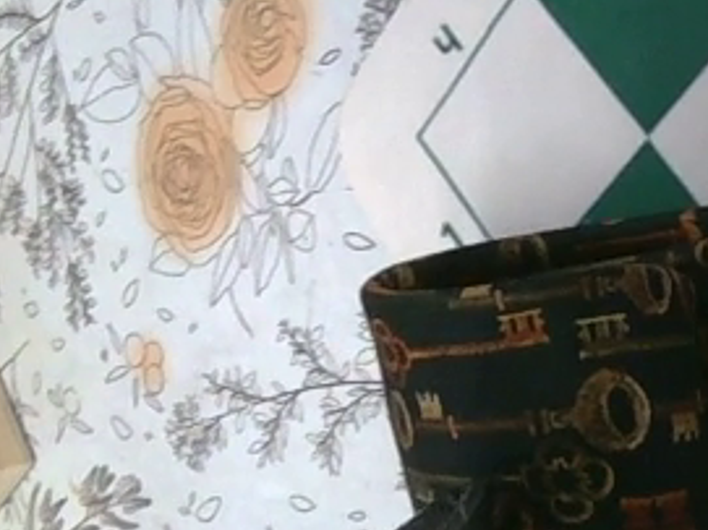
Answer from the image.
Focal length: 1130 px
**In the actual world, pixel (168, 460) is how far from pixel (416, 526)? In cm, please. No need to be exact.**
18 centimeters

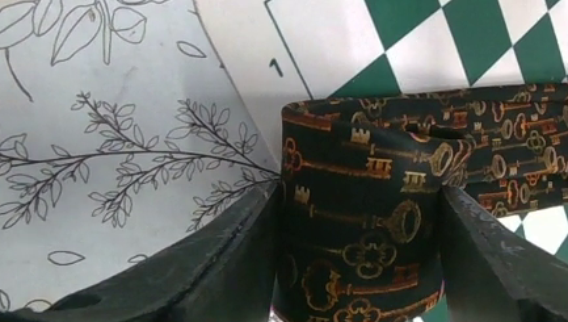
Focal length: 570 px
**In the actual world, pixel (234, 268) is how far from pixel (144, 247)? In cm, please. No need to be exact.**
7 centimeters

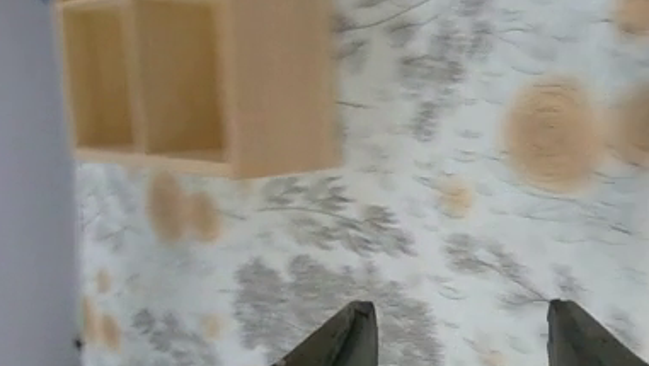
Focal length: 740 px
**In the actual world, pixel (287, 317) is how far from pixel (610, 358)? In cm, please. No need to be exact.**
30 centimeters

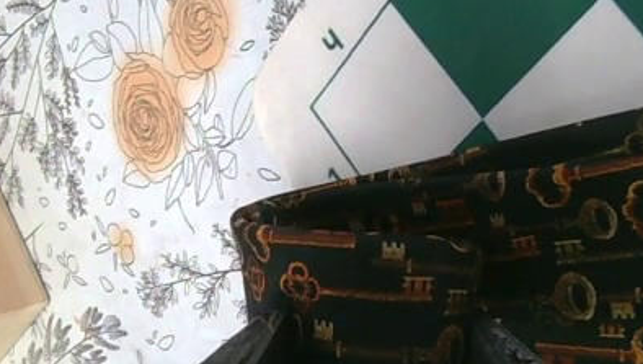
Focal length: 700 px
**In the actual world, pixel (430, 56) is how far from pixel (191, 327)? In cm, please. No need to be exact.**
13 centimeters

